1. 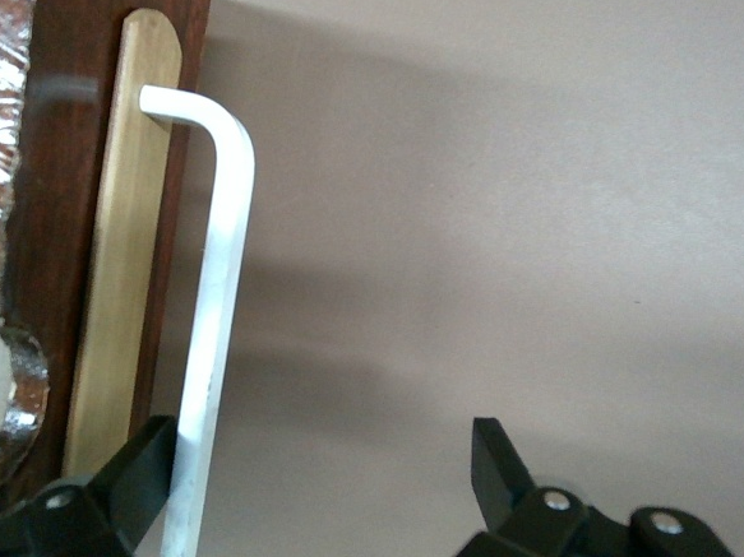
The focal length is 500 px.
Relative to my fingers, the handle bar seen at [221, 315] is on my left.
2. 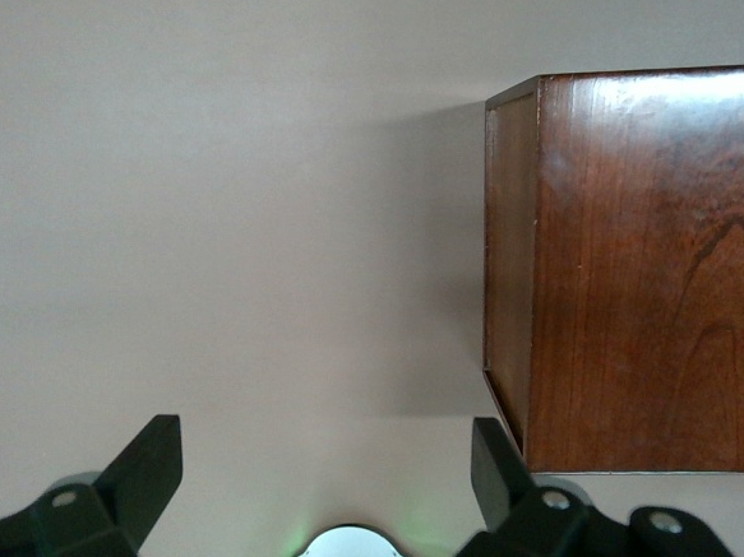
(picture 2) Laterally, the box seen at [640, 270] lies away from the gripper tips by 241 mm right.
